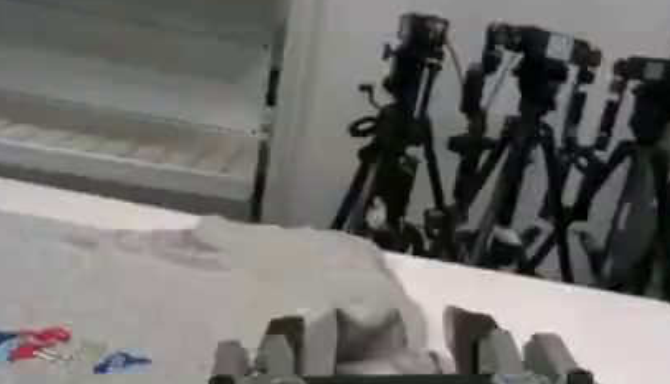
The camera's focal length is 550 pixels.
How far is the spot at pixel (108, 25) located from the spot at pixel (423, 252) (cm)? 86.0
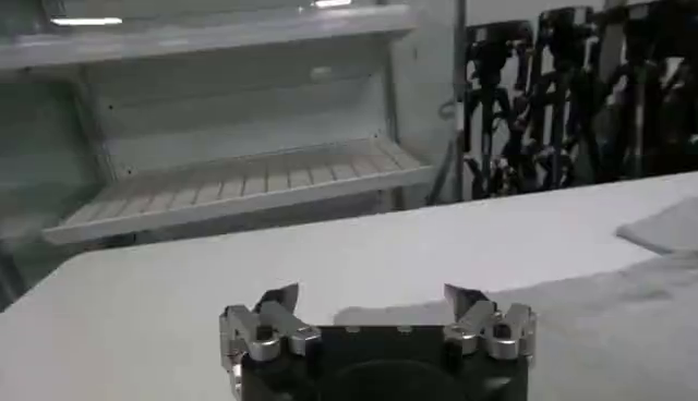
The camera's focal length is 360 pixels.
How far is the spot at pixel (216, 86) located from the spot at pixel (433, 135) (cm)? 68.2
